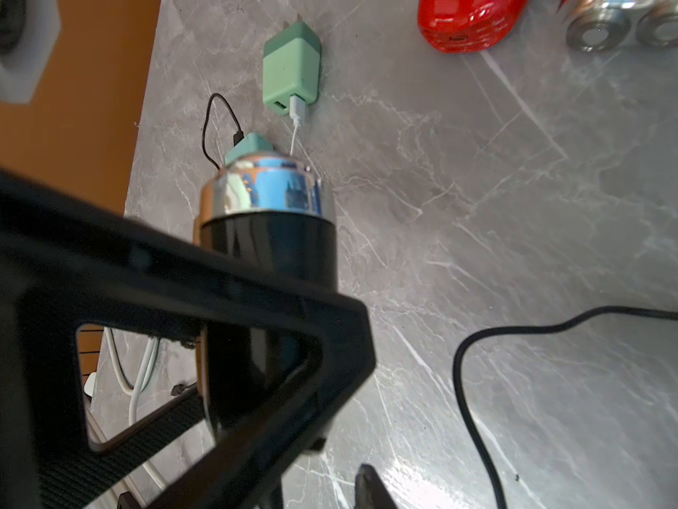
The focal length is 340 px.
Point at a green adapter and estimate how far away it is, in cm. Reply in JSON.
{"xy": [292, 51], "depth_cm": 24.2}
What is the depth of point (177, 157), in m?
0.390
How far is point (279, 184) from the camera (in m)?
0.080
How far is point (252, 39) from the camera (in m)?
0.315
